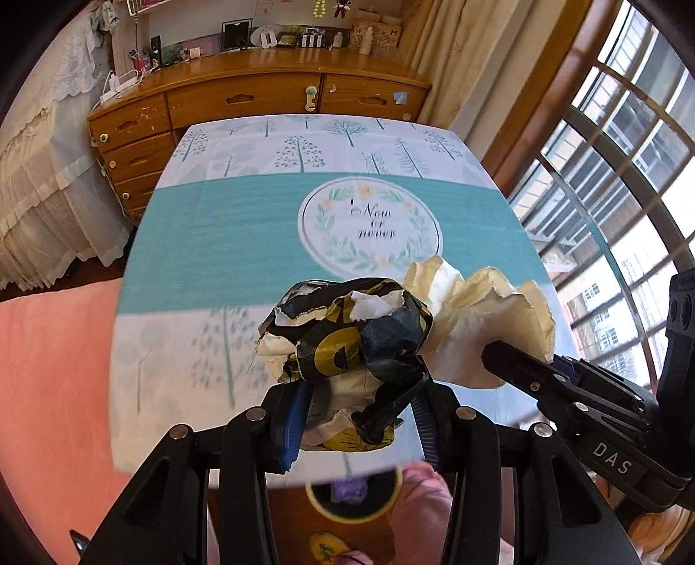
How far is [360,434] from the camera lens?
0.10 m

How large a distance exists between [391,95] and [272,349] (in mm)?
870

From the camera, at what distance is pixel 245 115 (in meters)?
0.66

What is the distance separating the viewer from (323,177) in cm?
39.7

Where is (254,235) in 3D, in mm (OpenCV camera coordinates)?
(-127, -75, 322)

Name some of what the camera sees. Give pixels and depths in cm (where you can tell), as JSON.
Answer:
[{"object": "barred window", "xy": [630, 174]}, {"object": "bin", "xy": [354, 500]}, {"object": "wooden dresser", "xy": [243, 99], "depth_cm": 60.7}, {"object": "cream paper wad", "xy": [478, 313], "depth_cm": 14.7}, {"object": "table", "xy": [217, 252], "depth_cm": 30.3}]

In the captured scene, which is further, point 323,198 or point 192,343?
point 323,198

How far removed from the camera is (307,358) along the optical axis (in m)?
0.10

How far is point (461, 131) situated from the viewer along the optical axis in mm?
668

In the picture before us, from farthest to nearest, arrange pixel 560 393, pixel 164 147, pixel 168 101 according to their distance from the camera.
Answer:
pixel 164 147, pixel 168 101, pixel 560 393

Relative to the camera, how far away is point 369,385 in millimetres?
104

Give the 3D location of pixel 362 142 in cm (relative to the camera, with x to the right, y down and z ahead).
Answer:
(1.7, -30.1, 47.0)

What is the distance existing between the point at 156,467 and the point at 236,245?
0.30m

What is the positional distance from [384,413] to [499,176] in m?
0.80

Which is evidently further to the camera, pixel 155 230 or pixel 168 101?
pixel 168 101

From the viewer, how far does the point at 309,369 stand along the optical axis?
3.96 inches

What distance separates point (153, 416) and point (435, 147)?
0.68 m

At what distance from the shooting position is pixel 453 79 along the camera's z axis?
1.783 ft
